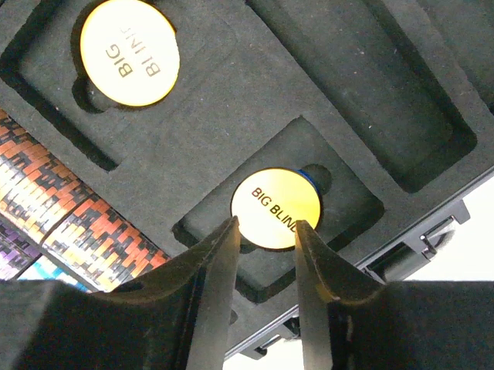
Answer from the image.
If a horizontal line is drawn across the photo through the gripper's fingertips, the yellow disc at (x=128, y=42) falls above it.
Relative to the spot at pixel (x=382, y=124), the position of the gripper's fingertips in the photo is lower.
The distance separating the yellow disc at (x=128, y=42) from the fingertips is 107 millimetres.
